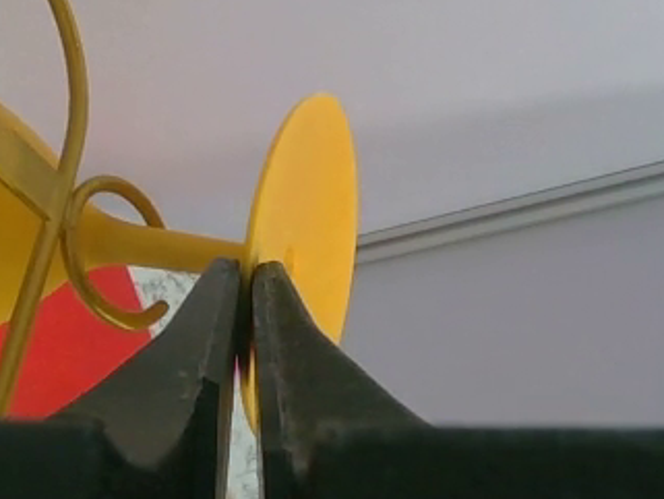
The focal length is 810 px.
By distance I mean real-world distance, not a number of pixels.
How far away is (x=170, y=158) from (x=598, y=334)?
1.569 feet

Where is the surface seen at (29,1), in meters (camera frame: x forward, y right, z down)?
(0.362, -0.144, -0.118)

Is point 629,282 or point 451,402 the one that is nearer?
point 629,282

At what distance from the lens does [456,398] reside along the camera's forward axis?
2.908 ft

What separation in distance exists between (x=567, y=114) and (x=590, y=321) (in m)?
0.275

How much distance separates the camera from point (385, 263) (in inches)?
36.97

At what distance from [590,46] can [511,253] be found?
38.7 centimetres

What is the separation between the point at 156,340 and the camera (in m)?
0.102

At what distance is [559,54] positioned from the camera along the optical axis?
1.728 feet

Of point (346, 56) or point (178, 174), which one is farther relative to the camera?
point (178, 174)

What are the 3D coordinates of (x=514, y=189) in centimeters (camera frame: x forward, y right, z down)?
(85.0, 18.6, -6.4)

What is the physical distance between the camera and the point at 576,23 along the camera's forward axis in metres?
0.485

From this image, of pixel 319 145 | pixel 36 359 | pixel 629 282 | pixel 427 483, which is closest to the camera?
pixel 427 483

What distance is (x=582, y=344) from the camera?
2.769 ft

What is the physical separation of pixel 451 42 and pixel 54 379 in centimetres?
35.3

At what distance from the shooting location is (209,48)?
0.439 m

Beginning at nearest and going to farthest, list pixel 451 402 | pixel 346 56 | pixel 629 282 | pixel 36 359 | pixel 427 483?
pixel 427 483 < pixel 346 56 < pixel 36 359 < pixel 629 282 < pixel 451 402

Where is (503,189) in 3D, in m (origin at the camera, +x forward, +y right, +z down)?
(0.843, 0.174, -0.063)

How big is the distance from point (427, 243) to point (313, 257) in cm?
74.2

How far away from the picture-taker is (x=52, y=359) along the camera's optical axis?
0.563 m

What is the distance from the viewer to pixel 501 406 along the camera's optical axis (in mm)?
866

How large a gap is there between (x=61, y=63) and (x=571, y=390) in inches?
24.30

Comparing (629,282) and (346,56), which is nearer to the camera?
(346,56)
